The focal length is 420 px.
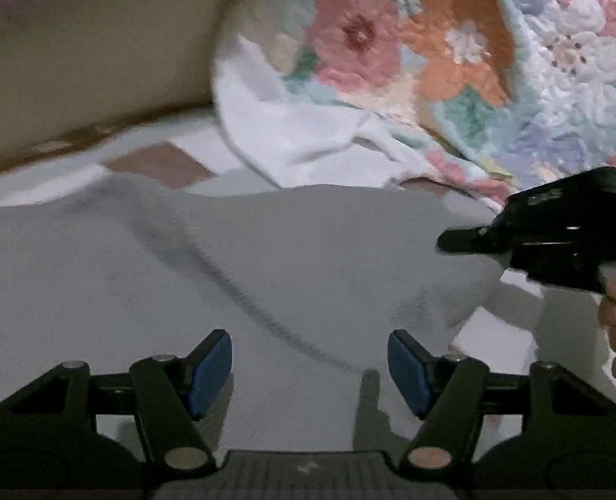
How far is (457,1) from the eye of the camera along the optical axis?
0.431 m

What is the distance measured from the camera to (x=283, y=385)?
193 millimetres

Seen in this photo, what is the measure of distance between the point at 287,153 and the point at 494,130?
263mm

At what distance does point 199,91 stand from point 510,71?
0.353 metres

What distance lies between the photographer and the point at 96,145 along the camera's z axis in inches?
12.05

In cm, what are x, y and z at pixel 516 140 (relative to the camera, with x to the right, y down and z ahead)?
(24.8, -12.9, 43.6)

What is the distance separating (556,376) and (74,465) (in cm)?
10.2

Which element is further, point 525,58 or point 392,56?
point 392,56

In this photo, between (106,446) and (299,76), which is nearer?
(106,446)

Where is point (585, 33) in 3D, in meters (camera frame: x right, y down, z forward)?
(0.330, -0.255, 0.359)

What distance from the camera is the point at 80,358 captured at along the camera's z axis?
172 millimetres

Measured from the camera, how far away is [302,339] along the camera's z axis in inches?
8.34

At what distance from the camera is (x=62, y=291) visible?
7.72 inches

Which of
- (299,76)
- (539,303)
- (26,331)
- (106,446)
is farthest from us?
(299,76)

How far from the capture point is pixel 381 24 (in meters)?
0.443

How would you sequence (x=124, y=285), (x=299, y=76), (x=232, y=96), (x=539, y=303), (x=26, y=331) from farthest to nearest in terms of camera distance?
(x=299, y=76), (x=232, y=96), (x=539, y=303), (x=124, y=285), (x=26, y=331)

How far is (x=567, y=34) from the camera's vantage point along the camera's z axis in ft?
1.223

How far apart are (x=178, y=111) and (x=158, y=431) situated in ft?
1.215

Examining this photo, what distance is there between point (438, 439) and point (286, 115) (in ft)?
1.200

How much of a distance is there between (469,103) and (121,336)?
0.446 meters

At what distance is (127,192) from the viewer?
261 millimetres

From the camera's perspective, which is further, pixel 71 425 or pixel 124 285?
pixel 124 285

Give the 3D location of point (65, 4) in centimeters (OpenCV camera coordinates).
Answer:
(-17.1, -17.2, 21.7)
